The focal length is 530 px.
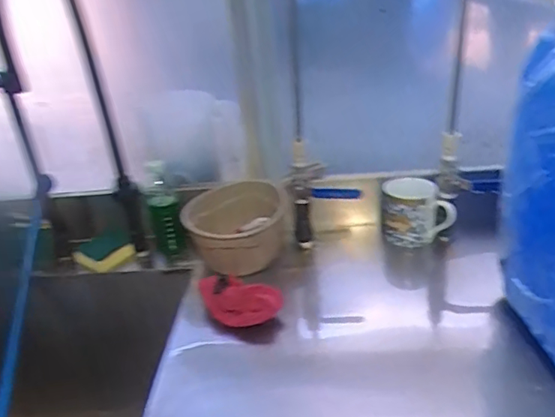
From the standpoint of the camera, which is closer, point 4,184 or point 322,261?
point 322,261

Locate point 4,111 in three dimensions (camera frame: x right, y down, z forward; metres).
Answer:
(-0.527, -0.188, 1.030)

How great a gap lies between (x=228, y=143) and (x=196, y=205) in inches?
8.47

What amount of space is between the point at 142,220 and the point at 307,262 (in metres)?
0.34

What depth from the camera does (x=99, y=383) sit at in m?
1.15

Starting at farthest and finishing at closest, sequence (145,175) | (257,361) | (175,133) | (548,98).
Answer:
(175,133)
(145,175)
(257,361)
(548,98)

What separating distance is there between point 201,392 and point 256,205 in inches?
14.86

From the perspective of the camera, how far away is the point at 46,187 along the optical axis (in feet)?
3.45

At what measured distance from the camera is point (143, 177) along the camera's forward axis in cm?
102.8

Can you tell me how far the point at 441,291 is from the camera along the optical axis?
1.06 meters

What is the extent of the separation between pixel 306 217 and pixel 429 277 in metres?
0.27

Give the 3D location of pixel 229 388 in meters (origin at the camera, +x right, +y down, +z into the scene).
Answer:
(-0.065, 0.246, 0.728)

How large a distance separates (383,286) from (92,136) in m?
0.68

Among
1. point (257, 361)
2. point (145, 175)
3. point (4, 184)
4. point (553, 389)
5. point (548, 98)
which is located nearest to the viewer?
point (548, 98)

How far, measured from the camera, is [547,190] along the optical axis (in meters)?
0.62

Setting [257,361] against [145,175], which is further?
[145,175]

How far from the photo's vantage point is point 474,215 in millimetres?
950

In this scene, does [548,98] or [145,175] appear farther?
[145,175]

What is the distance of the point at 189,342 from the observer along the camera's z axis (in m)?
0.82

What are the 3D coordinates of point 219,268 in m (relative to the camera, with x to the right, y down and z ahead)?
(-0.107, 0.109, 0.977)

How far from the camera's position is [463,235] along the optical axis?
98.2 cm

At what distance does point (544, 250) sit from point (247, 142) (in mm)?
701

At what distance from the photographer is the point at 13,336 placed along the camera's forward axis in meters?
1.10
